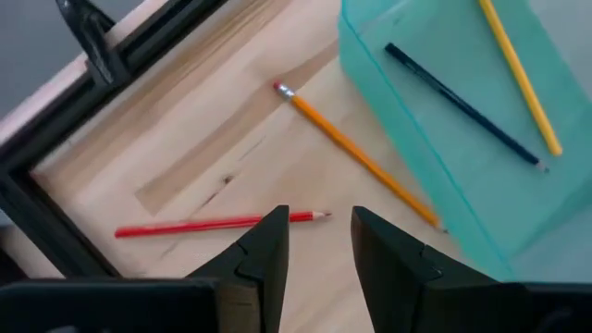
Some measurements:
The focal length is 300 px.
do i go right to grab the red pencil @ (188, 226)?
No.

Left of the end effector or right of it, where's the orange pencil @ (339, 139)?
right

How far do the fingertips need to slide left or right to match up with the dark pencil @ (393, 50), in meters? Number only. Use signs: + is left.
-0.070

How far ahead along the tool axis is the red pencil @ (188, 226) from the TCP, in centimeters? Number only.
11.7

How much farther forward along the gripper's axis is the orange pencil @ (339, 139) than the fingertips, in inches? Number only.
5.7

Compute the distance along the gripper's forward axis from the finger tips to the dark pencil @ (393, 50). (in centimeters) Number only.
17.4

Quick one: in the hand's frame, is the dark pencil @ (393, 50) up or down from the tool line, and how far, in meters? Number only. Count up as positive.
0.063

